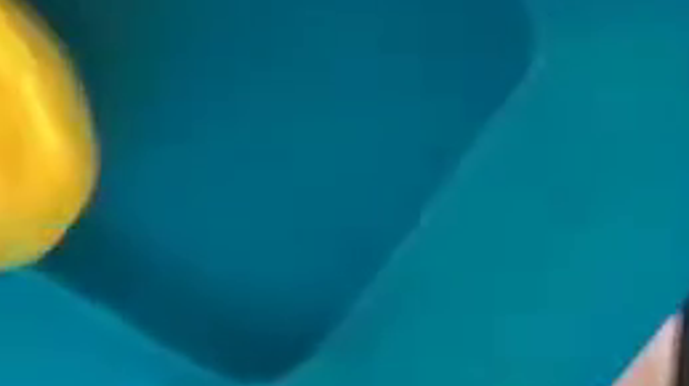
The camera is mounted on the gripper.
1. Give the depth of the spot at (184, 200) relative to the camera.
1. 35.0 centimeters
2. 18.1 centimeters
2
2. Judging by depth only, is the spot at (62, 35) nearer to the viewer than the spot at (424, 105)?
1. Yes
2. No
1
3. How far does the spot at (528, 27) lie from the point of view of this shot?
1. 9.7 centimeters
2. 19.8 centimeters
2
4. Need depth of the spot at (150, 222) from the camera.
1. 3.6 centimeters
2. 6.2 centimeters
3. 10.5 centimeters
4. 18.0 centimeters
4
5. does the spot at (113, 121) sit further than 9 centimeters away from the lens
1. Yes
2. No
1
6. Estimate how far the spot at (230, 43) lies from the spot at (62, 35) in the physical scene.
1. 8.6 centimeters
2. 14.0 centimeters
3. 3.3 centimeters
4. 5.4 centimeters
3
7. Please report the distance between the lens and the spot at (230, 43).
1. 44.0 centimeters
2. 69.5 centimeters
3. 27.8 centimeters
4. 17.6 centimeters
4
